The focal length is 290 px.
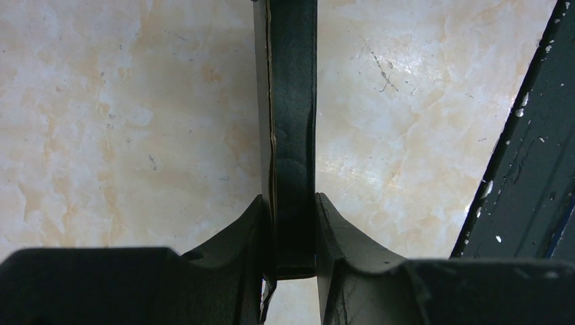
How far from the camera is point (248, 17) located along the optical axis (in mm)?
194

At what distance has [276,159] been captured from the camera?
0.394 feet

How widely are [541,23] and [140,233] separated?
0.32 m

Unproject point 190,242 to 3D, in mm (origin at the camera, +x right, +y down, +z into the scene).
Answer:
(-74, 59, 213)

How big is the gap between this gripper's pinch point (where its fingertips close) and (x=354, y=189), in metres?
0.08

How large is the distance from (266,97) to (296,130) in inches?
0.71

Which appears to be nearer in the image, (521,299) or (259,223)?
(521,299)

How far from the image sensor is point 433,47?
20.0cm

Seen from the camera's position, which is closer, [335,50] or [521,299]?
[521,299]

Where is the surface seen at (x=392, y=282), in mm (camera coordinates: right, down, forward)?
(15, 18, 43)

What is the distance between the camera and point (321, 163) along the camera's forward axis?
8.20 inches

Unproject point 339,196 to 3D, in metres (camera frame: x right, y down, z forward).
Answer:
(0.034, 0.024, 0.212)

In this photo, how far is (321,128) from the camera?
0.20m

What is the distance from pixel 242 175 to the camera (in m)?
0.21

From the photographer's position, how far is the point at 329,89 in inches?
7.94

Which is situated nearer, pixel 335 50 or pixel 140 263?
pixel 140 263

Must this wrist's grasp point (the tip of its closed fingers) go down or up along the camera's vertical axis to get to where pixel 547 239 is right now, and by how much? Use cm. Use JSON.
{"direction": "down", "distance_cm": 3.9}

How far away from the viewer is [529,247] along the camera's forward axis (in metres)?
0.22

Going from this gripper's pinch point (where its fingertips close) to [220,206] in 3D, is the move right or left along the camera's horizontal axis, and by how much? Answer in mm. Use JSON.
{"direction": "left", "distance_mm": 52}

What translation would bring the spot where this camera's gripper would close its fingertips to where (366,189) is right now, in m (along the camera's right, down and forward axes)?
(0.054, 0.000, 0.063)

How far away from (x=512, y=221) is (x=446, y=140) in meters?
0.08

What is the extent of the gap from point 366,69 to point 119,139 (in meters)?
0.18

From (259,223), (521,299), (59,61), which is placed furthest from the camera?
(59,61)

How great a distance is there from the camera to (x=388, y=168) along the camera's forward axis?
8.28 inches

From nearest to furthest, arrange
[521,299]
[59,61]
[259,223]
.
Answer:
[521,299]
[259,223]
[59,61]

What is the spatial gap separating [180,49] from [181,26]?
1.5 cm

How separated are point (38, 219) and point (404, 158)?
26.6 centimetres
